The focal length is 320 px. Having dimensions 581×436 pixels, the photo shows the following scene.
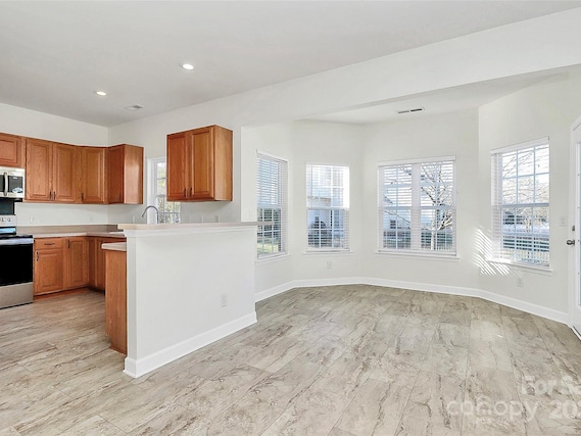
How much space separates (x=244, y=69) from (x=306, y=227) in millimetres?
2797

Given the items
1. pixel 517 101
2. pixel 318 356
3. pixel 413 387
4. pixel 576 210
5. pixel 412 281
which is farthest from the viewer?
pixel 412 281

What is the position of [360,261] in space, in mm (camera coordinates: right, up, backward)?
(1269, -786, -5670)

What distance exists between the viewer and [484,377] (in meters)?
2.38

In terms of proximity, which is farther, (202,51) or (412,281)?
(412,281)

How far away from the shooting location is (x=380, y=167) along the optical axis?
555 centimetres

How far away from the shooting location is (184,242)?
2.90 metres

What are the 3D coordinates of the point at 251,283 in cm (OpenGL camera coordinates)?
(-44, -76, -370)

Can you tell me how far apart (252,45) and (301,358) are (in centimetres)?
288

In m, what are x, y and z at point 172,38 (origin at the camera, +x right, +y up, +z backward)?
(-1.06, 1.62, -2.90)

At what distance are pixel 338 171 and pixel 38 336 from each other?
15.2ft

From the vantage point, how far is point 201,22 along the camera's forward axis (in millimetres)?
2667

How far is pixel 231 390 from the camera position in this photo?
2.26 meters

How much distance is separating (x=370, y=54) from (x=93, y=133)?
5027mm

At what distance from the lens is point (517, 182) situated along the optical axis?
4.19 meters

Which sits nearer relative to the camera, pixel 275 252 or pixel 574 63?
pixel 574 63

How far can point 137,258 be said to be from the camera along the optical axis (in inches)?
99.2

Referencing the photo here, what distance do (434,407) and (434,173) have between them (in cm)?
393

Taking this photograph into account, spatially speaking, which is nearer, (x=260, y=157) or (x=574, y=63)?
(x=574, y=63)

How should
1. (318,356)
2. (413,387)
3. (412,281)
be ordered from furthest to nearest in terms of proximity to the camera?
(412,281), (318,356), (413,387)

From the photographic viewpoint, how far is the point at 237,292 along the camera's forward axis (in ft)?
11.5

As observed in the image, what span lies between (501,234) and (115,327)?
4837 mm

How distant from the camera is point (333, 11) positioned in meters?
2.50
